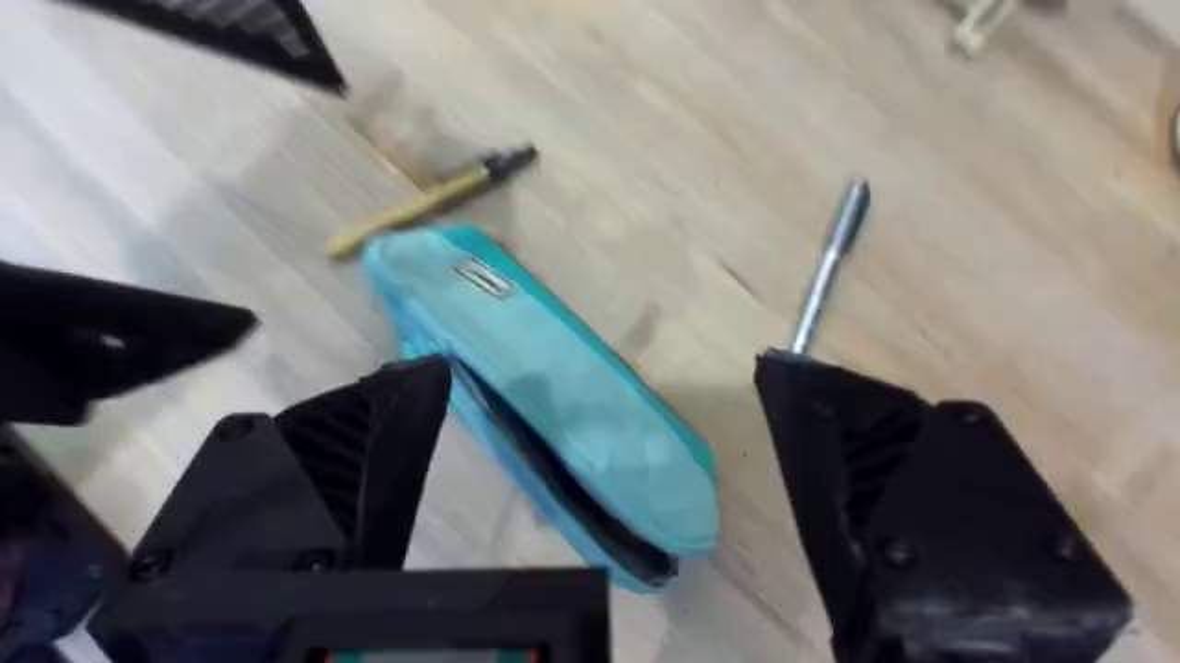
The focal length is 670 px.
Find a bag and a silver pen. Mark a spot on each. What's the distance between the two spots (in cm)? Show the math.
Bag: at (544, 406), depth: about 32.0 cm
Silver pen: at (828, 267), depth: about 39.5 cm
Difference in the image plane: about 17.5 cm
Depth difference = 39.5 - 32.0 = 7.5 cm
Total distance = sqrt(difference in the image plane^2 + depth difference^2) = sqrt(17.5^2 + 7.5^2) = 19.0 cm
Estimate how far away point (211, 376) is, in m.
0.425
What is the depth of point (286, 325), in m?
0.424
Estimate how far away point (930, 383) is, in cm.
39.2
